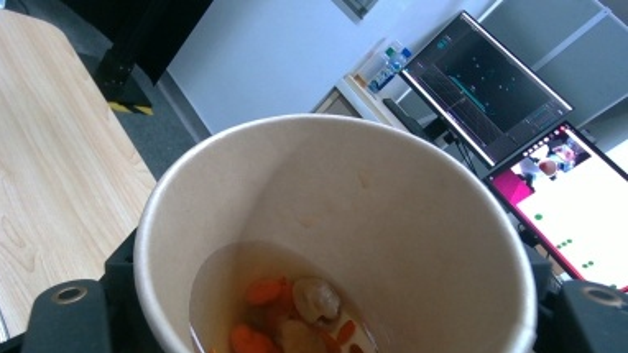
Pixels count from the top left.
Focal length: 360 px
Answer true or false: the tan paper cup seen at [326, 184] is to the right of the monitor seen at [494, 102]. Answer: False.
Which side of the tan paper cup seen at [326, 184] needs a block so the monitor seen at [494, 102] can't slide sideways into it, left or right, from the camera's view? Answer: Right.
A robot reported the tan paper cup seen at [326, 184] as the more distant object compared with the monitor seen at [494, 102]. Was that report accurate? Answer: No.
